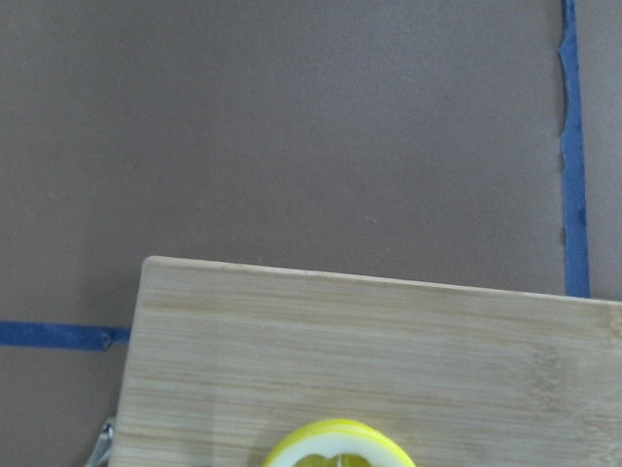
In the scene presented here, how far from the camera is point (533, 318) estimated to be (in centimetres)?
16.4

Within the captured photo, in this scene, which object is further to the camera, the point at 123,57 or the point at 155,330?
the point at 123,57

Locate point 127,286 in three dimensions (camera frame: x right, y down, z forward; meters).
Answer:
(-0.078, 0.023, 0.190)

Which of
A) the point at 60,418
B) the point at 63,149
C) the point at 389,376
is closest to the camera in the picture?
the point at 389,376

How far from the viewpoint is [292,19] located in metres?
0.213

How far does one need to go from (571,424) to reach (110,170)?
0.209m

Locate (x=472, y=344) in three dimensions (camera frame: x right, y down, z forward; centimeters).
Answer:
(5.8, 4.1, 16.3)

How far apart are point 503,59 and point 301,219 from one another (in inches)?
4.78

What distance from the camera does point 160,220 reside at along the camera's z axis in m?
0.195

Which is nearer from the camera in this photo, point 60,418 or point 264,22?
point 60,418

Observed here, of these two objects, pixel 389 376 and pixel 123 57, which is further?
pixel 123 57

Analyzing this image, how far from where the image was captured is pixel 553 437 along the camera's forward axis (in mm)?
158

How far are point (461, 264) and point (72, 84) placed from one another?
0.634 feet

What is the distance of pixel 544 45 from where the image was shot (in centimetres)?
21.2

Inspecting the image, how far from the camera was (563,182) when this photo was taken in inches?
7.86

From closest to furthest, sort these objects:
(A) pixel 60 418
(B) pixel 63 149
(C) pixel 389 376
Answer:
1. (C) pixel 389 376
2. (A) pixel 60 418
3. (B) pixel 63 149

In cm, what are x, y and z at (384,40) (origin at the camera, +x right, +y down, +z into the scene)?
(3.4, -9.0, 21.2)

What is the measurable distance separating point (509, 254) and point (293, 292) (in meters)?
0.097

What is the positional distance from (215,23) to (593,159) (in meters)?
0.185

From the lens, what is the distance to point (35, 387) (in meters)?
0.183

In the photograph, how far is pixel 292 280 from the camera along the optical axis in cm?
16.6

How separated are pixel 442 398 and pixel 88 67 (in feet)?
0.683

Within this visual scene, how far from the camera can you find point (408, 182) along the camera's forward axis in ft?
0.654
